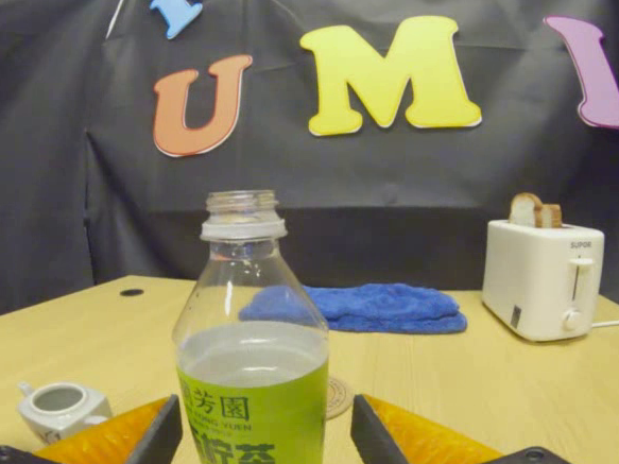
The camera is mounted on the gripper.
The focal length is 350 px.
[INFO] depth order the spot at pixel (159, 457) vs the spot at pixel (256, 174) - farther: spot at pixel (256, 174)
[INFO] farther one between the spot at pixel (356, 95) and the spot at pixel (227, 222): spot at pixel (356, 95)
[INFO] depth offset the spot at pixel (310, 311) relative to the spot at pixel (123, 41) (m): -0.745
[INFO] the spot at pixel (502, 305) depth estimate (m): 0.397
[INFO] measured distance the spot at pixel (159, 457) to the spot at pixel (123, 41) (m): 1.268
